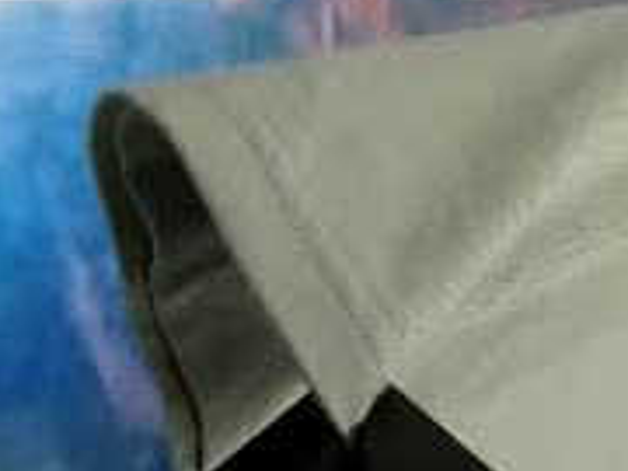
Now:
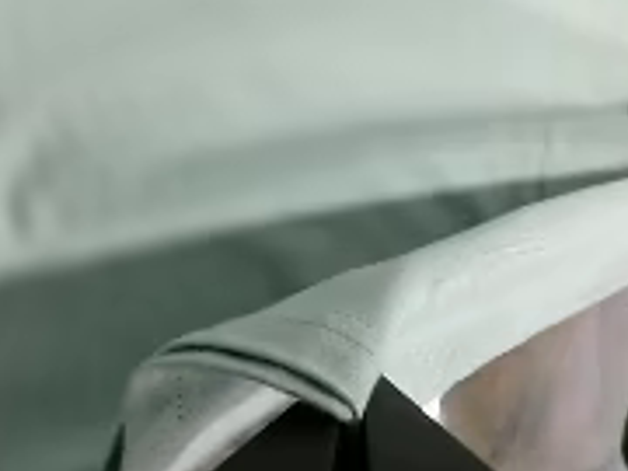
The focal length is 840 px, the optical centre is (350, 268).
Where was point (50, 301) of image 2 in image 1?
out of view
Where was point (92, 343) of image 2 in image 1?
out of view
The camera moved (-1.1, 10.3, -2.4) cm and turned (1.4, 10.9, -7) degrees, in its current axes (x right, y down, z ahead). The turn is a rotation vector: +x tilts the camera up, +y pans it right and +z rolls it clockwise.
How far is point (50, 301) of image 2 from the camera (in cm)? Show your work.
In image 1: out of view, so can't triangulate
Estimated depth: about 23.6 cm
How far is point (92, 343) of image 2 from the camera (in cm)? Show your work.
In image 1: out of view, so can't triangulate
Estimated depth: about 25.0 cm
